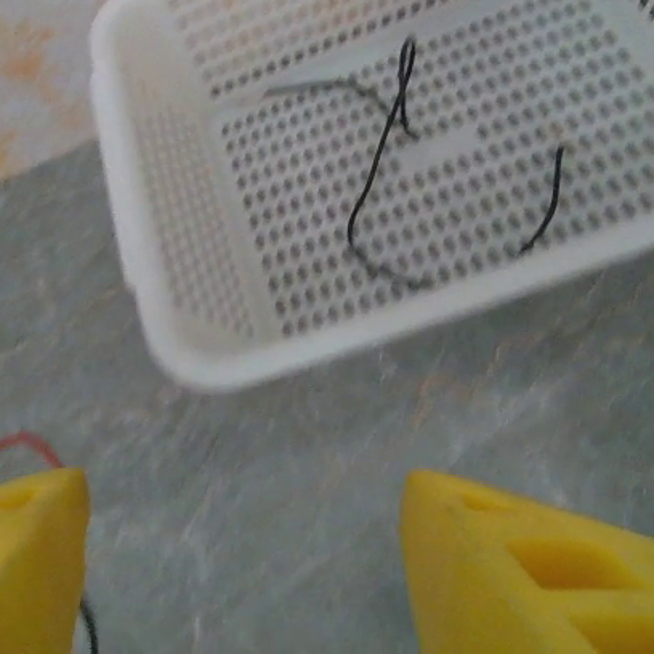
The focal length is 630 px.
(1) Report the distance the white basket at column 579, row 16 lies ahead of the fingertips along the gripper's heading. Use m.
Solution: 0.357
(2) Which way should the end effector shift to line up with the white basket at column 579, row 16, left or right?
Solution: right
